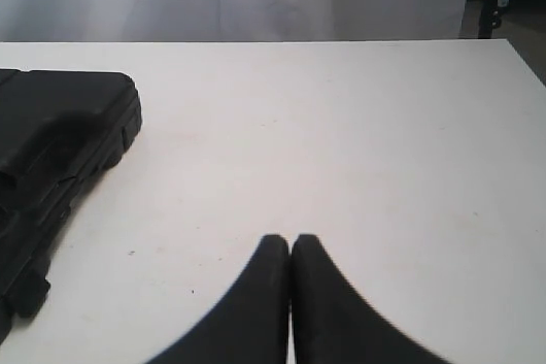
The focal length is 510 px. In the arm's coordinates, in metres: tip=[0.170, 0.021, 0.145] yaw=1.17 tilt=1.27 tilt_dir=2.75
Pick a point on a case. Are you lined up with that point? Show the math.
Case: pixel (27, 170)
Going straight down, the gripper lands: below the picture
Error right in the picture ≈ -0.188 m
Error up in the picture ≈ 0.218 m
Picture right, in the arm's axes = (cos(yaw), sin(yaw)) = (cos(1.17), sin(1.17)) = (0.390, 0.921)
Picture up, in the arm's axes = (-sin(yaw), cos(yaw)) = (-0.921, 0.390)
Move = error right × picture right + error up × picture up = -0.188 × (0.390, 0.921) + 0.218 × (-0.921, 0.390) = (-0.274, -0.088) m
New position = tip + move = (0.170, 0.021) + (-0.274, -0.088) = (-0.104, -0.067) m
Distance to move = √((-0.274)² + (-0.088)²) = 0.288 m
Lined up (within 0.02 m)? 0.288 ≥ 0.02, so no
